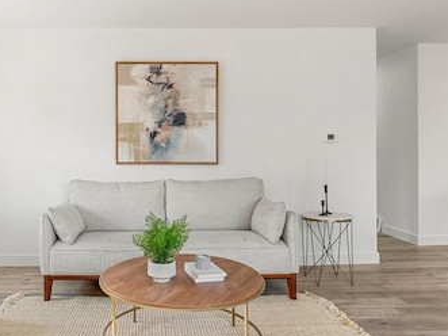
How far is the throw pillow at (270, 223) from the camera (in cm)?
336.2
